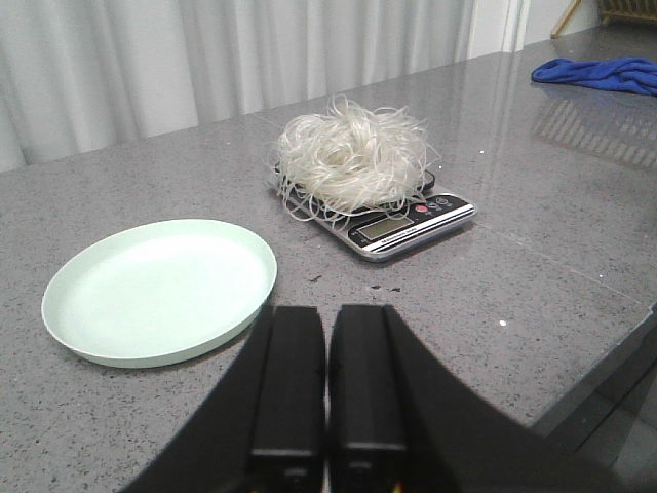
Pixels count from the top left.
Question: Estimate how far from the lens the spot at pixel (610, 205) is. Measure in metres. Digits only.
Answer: 0.553

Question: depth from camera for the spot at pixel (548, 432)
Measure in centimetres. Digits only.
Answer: 34.0

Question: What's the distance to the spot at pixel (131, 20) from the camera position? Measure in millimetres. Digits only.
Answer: 718

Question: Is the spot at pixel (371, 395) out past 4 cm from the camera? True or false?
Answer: True.

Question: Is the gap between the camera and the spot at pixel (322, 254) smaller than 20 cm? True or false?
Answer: False.

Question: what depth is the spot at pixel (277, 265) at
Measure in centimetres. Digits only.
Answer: 46.8

